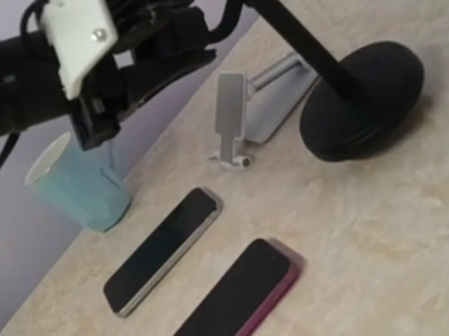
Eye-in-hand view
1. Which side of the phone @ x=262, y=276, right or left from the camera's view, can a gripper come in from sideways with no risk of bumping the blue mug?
Right.
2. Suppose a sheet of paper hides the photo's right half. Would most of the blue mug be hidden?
No.
